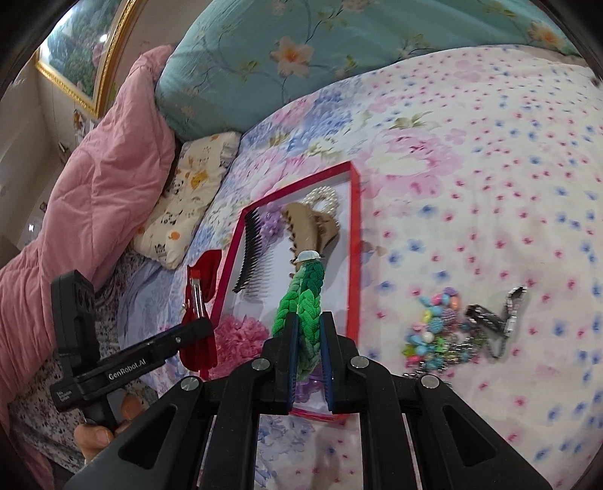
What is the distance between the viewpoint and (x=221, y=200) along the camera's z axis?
554 mm

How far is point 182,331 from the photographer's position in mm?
178

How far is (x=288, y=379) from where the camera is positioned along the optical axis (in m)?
0.07

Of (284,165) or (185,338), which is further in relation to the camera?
(284,165)

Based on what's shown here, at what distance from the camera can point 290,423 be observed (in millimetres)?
192

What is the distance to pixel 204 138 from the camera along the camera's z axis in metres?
0.63

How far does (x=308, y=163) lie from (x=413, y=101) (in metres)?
0.22

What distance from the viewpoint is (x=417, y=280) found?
19.6 centimetres

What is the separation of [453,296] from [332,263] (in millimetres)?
134

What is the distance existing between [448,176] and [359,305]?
17.4cm

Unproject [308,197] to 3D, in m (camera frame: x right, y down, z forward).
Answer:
(0.003, -0.085, 0.318)

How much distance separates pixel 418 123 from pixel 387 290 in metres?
0.26

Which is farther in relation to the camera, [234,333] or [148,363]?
[234,333]

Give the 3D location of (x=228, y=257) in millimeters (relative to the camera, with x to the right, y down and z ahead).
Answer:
(-123, -1, 352)

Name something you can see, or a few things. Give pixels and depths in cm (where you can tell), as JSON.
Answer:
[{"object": "pink scrunchie", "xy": [237, 332], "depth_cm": 24.7}, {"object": "pink quilt", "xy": [94, 181]}, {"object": "floral bedspread", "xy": [471, 124], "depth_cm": 21.6}]

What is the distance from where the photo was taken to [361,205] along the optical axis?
0.879 feet

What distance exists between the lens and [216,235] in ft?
1.53

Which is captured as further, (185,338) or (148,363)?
(185,338)
